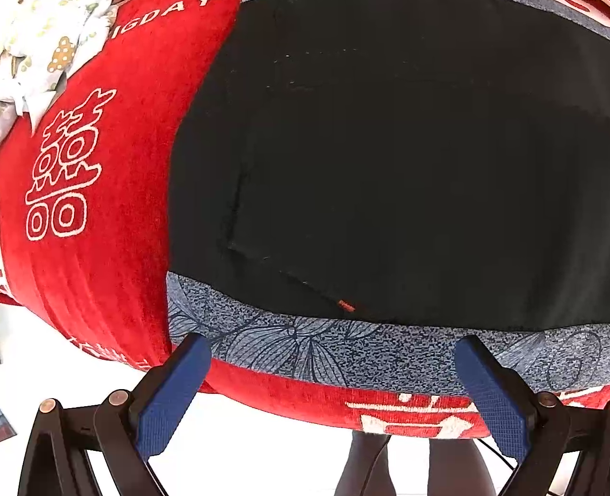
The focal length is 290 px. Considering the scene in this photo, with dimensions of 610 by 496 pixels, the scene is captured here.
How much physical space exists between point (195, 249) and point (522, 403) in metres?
0.223

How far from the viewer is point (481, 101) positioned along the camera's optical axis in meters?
0.156

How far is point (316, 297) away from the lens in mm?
187

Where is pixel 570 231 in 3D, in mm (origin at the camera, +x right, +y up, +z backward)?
(174, 11, -131)

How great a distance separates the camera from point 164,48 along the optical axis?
0.275 m

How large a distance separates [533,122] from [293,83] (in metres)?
0.183

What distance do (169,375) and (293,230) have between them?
0.409ft

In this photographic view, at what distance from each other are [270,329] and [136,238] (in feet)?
0.571

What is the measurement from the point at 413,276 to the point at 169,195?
0.209m

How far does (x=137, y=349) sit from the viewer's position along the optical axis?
0.954 ft

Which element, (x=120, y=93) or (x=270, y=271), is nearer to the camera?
(x=270, y=271)

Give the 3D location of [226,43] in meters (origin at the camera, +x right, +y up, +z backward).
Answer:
(-0.088, 0.213, -0.243)

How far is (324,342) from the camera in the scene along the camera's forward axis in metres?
0.188

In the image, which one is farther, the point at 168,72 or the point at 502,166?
the point at 168,72

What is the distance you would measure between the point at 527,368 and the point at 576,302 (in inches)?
2.33

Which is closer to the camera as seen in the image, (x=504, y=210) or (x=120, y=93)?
(x=504, y=210)

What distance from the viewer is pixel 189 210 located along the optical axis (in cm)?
22.3

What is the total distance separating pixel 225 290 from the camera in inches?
8.33

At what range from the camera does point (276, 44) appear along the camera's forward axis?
8.41 inches

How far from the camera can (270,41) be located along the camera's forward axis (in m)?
0.217

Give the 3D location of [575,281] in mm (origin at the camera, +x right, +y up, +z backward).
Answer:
(182, -24, -132)
